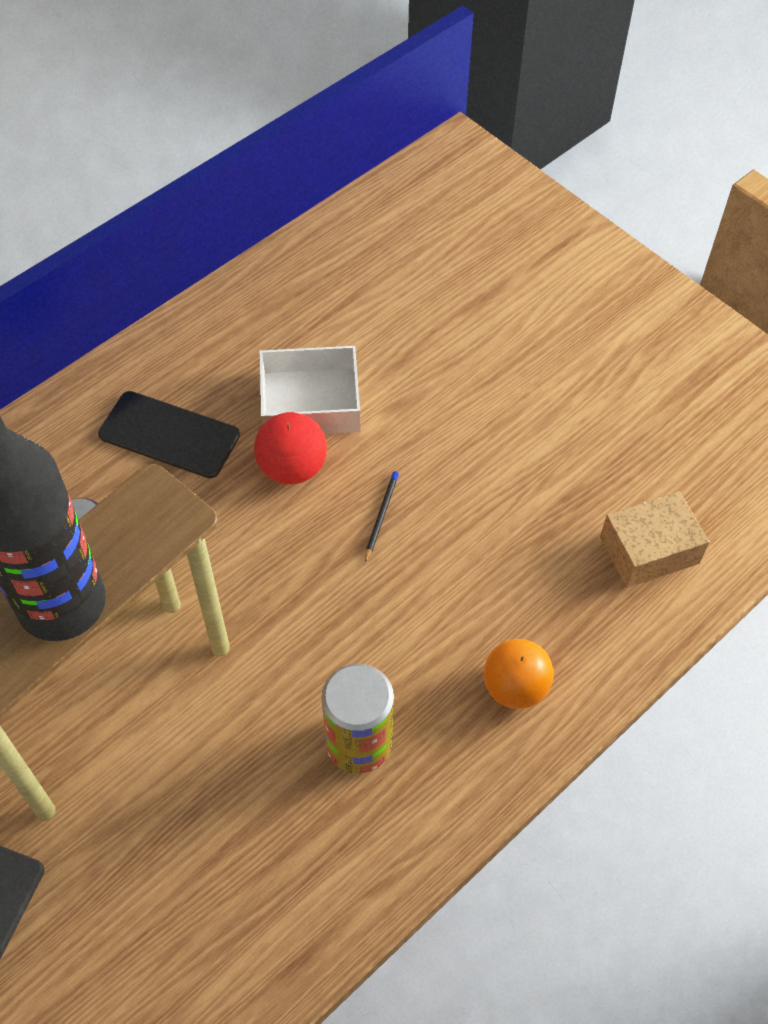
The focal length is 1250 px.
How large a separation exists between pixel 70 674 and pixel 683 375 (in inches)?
30.77

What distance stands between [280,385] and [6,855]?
1.986 ft

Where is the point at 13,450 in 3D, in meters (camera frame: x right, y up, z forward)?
(-0.255, 0.042, 0.864)

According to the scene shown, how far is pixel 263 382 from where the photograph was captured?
1.45 metres

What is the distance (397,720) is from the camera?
1263 millimetres

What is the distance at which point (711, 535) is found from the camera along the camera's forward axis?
4.519 feet

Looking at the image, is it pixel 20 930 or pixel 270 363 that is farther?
pixel 270 363

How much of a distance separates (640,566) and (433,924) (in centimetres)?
87.3

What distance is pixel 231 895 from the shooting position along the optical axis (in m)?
1.17

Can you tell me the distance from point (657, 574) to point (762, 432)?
0.24 m

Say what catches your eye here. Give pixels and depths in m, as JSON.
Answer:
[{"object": "box", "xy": [653, 539], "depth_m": 1.319}, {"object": "can", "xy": [358, 717], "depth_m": 1.134}]

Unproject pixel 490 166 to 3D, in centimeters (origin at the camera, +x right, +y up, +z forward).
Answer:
(14.2, 46.1, 167.4)

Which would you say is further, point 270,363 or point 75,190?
point 75,190

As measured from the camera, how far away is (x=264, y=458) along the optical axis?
136.2cm

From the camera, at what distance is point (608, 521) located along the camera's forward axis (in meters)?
1.33

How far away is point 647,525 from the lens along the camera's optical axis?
4.355 feet

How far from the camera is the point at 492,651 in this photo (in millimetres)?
1253
